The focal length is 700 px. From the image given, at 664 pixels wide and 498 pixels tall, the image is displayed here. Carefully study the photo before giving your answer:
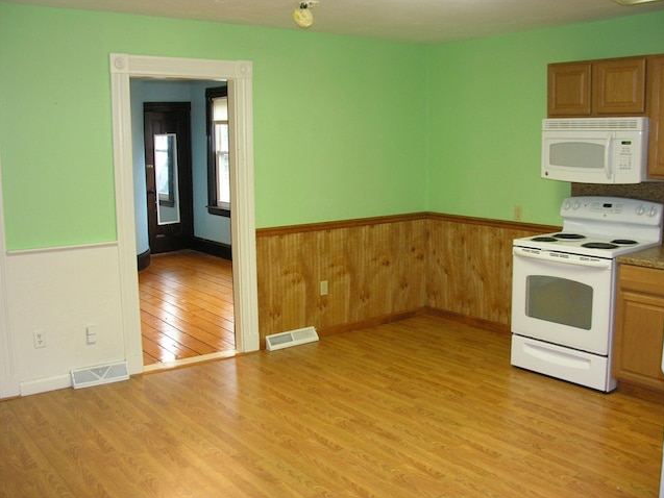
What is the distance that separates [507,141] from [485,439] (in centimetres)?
265

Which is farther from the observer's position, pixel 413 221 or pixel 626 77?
pixel 413 221

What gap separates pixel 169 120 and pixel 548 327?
6.09 meters

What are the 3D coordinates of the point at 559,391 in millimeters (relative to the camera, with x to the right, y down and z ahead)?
(1406, 880, 4311)

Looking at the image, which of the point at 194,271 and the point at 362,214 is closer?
the point at 362,214

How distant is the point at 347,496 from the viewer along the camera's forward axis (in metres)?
3.09

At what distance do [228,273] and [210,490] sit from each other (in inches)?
194

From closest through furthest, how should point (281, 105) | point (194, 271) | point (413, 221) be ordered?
point (281, 105)
point (413, 221)
point (194, 271)

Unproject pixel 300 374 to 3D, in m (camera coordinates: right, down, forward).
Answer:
(-0.21, 0.84, 4.66)

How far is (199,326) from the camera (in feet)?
19.0

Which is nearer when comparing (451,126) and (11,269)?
(11,269)

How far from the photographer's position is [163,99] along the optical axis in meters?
8.90

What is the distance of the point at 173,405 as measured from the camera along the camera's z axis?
4.13 m

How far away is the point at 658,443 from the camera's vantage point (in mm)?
3587

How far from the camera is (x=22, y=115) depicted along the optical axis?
4.10m

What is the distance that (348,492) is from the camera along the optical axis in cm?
313

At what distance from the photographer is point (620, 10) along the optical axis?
14.4 ft

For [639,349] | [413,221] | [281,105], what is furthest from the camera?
[413,221]

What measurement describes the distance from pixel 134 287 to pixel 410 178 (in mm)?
2603

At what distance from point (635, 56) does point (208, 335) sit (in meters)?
3.62

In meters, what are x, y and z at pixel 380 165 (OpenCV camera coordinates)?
(0.41, -0.70, 5.80)

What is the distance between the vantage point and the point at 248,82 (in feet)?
16.0

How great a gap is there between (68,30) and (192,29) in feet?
2.62
